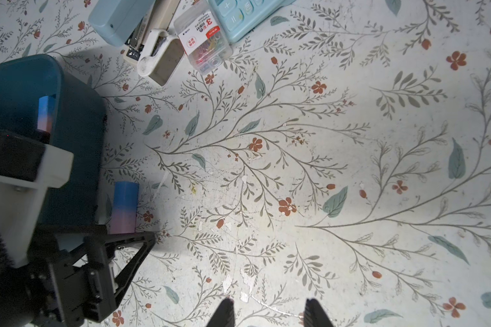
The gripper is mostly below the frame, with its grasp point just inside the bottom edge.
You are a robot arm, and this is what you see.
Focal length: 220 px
| left/right shift for the light blue calculator | Left: 3.8 centimeters |
| camera depth of the light blue calculator | 25.7 centimeters |
| vertical fingertip jog to the light blue calculator in wrist frame | Up: 14.5 centimeters |
